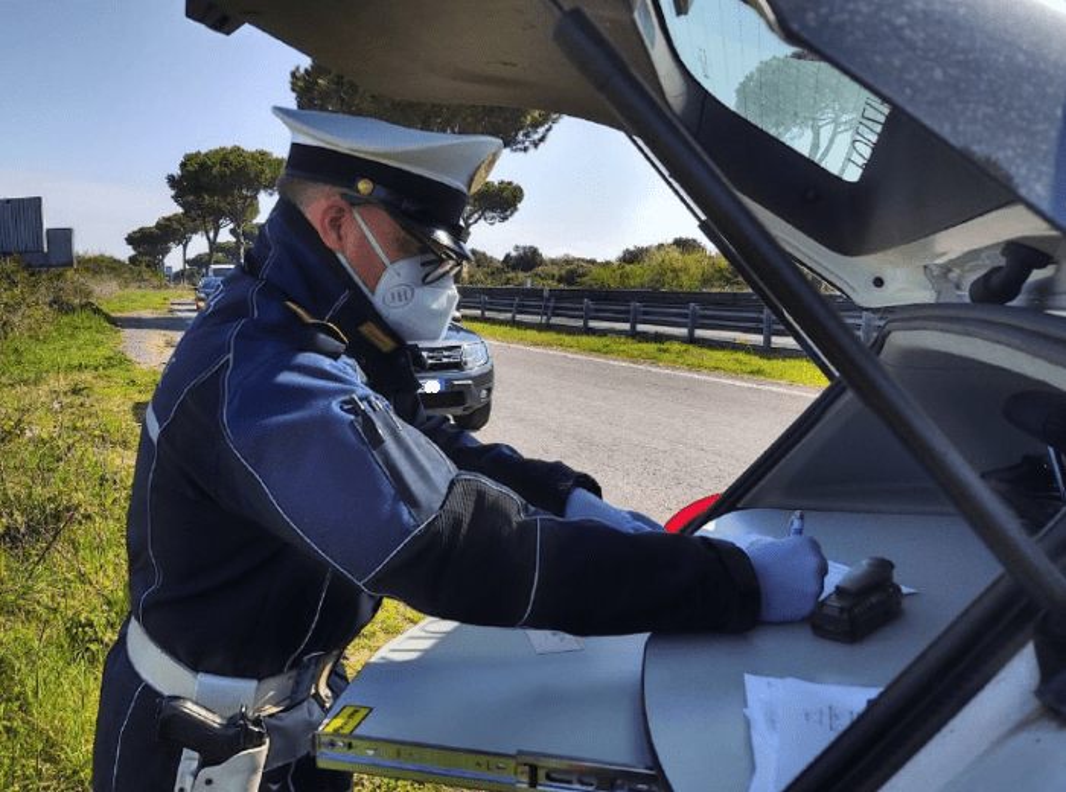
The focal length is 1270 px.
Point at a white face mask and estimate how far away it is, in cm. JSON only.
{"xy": [410, 294], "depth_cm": 156.1}
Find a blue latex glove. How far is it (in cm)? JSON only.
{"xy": [606, 512], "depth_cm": 171.4}
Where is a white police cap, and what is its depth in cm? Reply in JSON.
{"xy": [393, 171], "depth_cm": 148.4}
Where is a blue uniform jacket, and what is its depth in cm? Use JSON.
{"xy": [355, 506], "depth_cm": 126.3}
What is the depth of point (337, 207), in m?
1.50
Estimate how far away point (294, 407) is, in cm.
129.9
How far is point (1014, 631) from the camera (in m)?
0.98
